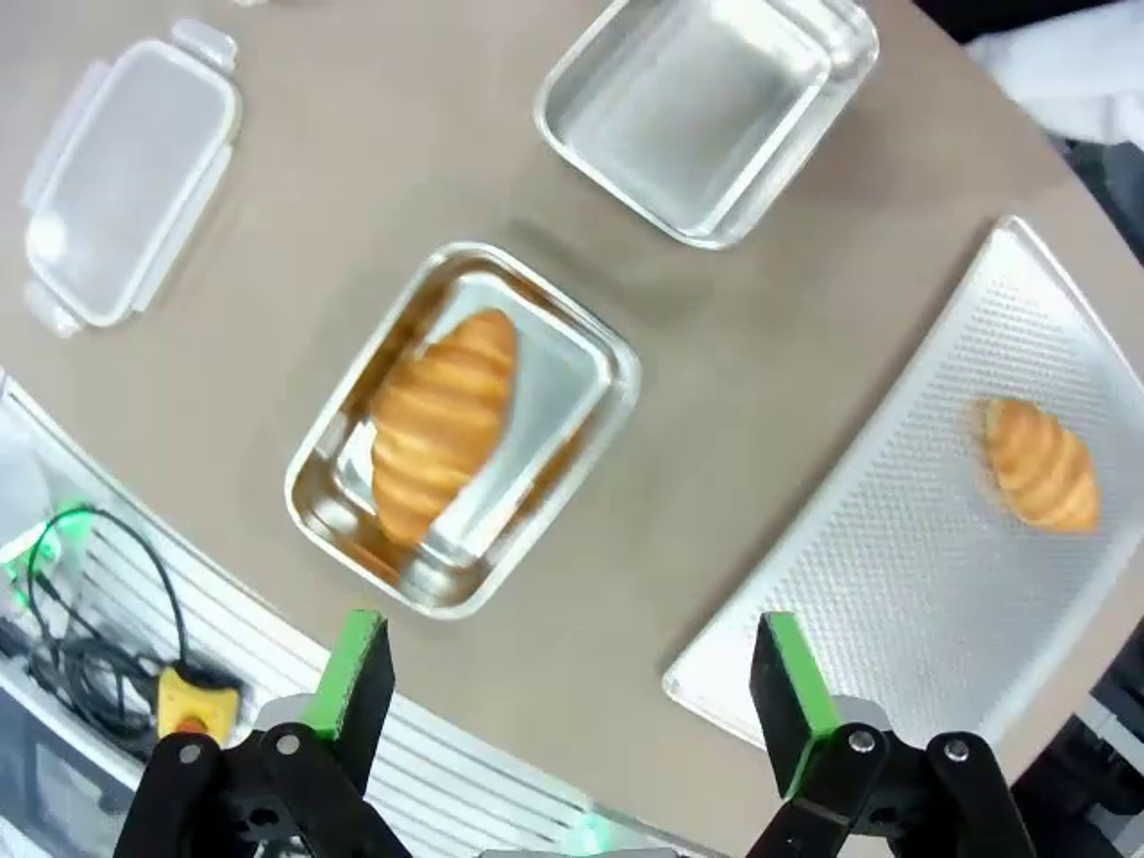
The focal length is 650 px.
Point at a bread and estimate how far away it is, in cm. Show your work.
Pixel: (442, 406)
Edges: (377, 508), (506, 315)
Size in pixels = sqrt((506 - 377)**2 + (508 - 315)**2) = 232 px
Real size ~ 13.1 cm
Distance from the camera = focal length * real size / size in pixels = 650 * 13.1 / 232 = 36.7 cm
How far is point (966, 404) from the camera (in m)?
0.385
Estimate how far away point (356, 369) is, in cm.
31.5
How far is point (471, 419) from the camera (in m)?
0.341
